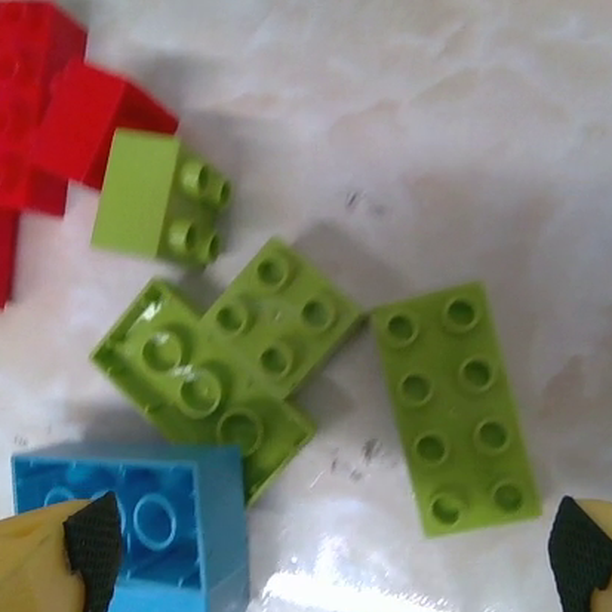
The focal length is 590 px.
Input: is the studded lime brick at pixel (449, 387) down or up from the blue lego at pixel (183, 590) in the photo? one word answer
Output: Up
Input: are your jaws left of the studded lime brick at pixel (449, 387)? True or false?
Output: True
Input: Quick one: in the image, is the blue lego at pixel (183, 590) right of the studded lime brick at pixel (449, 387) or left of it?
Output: Left
